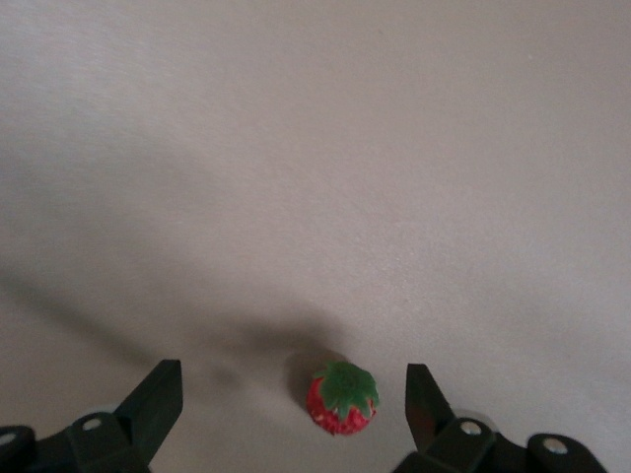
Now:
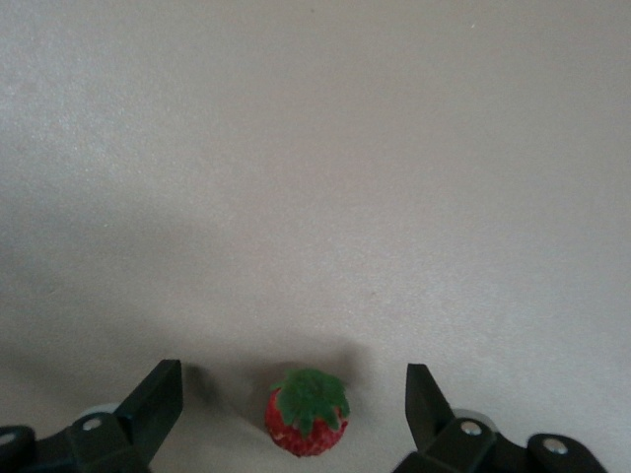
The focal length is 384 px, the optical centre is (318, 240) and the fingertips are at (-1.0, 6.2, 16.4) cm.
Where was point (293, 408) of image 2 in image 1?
[333, 396]
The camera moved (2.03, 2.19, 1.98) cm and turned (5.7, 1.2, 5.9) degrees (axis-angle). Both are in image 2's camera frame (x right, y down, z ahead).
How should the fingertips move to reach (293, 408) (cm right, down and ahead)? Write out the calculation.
In image 1: (333, 396)
Lens distortion: small
Corrected for the turn = (333, 396) rotated by (-5.7, -1.2, -5.9) degrees = (344, 440)
Disparity in x = 344 - 293 = 51 px
Pixels from centre = 344 - 318 = 26 px
Depth = (focal length * move right - pixels from centre * move ahead) / disparity = (384 * 2.03 - 26 * 1.98) / 51 = (779.52 - 51.48) / 51 = 728.04 / 51 = 14.3 cm
Right of the camera = (x - centre x) * depth / focal length = (293 - 318) * 14.3 / 384 = -0.9 cm
Down from the camera = (y - centre y) * depth / focal length = (408 - 240) * 14.3 / 384 = 6.3 cm
Offset = (right, down, depth) - fingertips = (-0.9, 6.3, 14.3) - (-1.0, 6.2, 16.4) = (0.1, 0.1, -2.1) cm
Would closing now pinch that exact spot? yes
